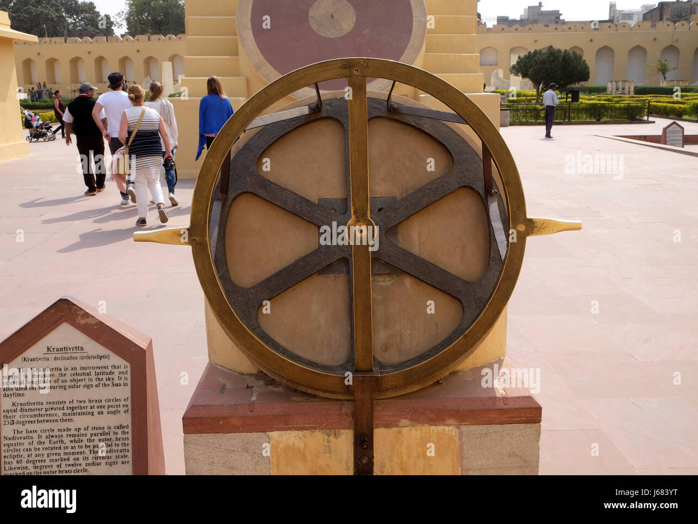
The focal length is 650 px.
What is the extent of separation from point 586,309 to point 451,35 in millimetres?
6516

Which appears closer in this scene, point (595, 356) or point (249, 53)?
point (595, 356)

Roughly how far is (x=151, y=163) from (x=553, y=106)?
1384 cm

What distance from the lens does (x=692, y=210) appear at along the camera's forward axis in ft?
27.1

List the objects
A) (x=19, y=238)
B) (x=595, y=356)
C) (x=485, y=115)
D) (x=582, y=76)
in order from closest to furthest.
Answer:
(x=485, y=115)
(x=595, y=356)
(x=19, y=238)
(x=582, y=76)

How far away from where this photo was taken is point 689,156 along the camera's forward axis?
13833 millimetres

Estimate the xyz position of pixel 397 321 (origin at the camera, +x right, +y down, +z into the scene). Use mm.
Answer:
(175, 214, 2324)

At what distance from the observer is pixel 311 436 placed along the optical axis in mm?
2244

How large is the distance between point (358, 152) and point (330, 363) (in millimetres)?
747

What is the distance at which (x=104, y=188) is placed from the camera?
393 inches

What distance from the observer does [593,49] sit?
4818 cm

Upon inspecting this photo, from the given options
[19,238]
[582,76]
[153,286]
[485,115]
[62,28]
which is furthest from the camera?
[62,28]

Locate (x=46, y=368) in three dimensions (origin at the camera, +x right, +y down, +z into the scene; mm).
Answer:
(-1046, 368, 2229)

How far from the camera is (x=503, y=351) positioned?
8.55 feet

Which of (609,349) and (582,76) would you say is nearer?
(609,349)

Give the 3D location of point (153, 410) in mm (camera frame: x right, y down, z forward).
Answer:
(-716, 541, 2358)

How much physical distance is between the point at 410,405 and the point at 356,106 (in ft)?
3.38

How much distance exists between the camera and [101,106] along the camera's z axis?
27.1ft

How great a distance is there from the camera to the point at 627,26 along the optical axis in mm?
47804

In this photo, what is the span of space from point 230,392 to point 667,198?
333 inches

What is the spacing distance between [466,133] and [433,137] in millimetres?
159

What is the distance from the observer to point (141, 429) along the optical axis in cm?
228

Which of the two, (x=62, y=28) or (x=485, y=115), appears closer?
(x=485, y=115)
